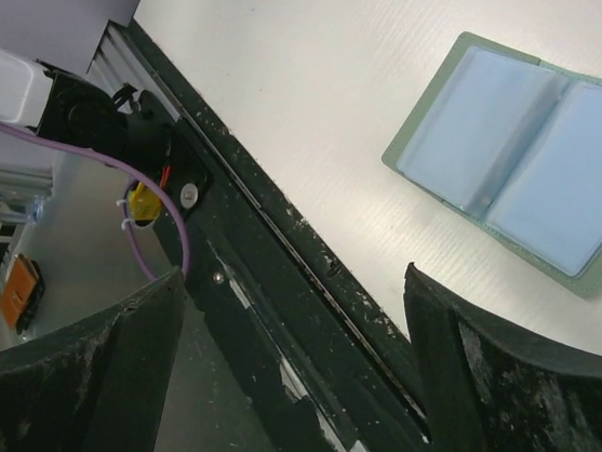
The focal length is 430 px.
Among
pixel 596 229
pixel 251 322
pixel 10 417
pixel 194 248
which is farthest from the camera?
pixel 194 248

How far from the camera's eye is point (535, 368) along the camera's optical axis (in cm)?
6.3

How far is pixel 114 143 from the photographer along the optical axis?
0.43 m

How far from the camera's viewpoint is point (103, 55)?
0.66 meters

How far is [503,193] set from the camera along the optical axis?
25.0 cm

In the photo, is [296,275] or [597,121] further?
[296,275]

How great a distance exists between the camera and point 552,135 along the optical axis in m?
0.23

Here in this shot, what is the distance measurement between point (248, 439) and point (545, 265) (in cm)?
29.0

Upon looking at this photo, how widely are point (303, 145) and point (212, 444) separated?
0.979ft

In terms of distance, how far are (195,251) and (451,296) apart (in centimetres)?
37.7

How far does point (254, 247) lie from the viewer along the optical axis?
403 millimetres

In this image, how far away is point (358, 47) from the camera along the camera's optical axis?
1.128ft

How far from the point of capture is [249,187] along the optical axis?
41.7 cm

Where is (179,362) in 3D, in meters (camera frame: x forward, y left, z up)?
(0.456, 0.130, -0.146)

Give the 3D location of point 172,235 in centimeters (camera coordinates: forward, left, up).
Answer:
(48.9, 14.7, -1.0)

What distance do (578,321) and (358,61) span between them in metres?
0.24

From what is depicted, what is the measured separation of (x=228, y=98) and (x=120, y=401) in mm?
392

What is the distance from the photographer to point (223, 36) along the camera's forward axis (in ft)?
1.52

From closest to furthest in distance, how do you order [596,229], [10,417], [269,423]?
[10,417]
[596,229]
[269,423]

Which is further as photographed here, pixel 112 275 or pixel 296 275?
pixel 112 275

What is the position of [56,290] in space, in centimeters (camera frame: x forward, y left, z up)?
(68.3, 39.1, -10.3)

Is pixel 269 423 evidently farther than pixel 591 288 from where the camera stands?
Yes

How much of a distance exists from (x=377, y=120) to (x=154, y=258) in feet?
1.05
